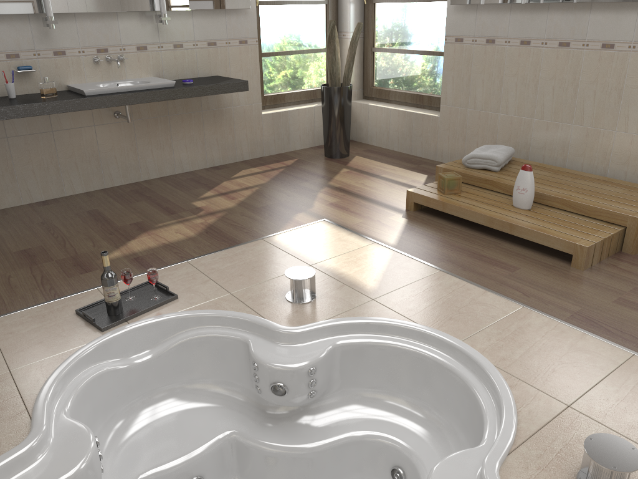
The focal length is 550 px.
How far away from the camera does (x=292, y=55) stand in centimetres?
535

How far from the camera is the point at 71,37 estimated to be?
395 centimetres

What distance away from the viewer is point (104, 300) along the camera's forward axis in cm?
269

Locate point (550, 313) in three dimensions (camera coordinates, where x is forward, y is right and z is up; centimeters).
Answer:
(252, 106, -34)

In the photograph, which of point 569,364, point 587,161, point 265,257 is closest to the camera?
point 569,364

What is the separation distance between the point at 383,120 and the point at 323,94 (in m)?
0.75

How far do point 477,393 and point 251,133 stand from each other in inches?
142

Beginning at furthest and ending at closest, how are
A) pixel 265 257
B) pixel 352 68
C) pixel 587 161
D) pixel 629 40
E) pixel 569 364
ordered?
pixel 352 68
pixel 587 161
pixel 629 40
pixel 265 257
pixel 569 364

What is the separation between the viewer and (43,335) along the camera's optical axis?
2.43 meters

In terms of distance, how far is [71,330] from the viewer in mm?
2465

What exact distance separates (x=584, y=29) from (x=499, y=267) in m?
1.90

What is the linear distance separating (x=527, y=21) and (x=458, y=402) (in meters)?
3.00

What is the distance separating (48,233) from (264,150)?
88.6 inches

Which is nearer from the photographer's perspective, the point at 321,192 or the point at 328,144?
the point at 321,192

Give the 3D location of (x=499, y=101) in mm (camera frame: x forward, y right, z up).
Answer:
(4344, 1418, 1080)

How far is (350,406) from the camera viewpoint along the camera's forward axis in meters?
2.50

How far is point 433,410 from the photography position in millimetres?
2389

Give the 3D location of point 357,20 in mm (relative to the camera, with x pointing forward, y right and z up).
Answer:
(5481, 386, 2166)

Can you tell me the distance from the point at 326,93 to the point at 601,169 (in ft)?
7.66

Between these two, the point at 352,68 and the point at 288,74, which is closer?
the point at 352,68

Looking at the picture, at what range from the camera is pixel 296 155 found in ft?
17.3

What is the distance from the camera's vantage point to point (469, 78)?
4508 mm
